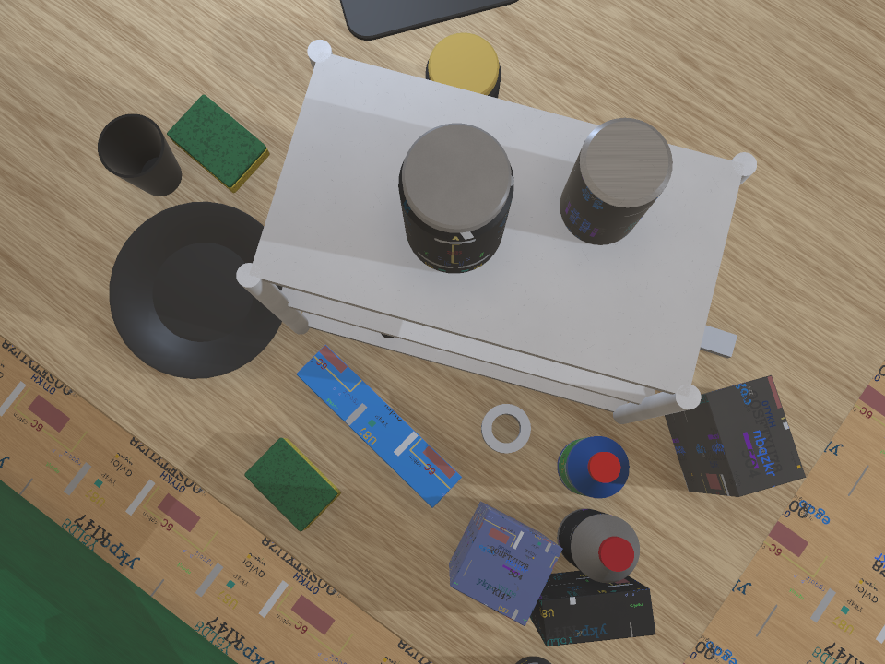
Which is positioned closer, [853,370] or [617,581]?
[617,581]

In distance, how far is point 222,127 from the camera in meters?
1.049

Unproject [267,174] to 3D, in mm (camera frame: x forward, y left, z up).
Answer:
(1070, 202, 182)

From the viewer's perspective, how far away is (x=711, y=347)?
1.027 metres

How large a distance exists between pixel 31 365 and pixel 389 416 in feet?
3.070

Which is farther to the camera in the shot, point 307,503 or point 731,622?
point 731,622

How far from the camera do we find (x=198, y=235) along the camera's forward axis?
105.3cm

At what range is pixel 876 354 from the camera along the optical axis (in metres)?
1.039

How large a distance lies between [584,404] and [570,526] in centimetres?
14.9

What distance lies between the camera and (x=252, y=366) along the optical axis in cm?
103.9

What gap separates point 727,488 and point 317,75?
20.86 inches

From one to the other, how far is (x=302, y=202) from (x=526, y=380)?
1.193 ft

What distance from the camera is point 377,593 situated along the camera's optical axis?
3.292 feet

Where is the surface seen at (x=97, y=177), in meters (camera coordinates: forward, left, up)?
(1.070, 0.399, 0.178)

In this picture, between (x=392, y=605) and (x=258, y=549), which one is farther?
(x=258, y=549)

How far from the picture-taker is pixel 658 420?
3.377 feet

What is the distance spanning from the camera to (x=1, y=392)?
1637 millimetres
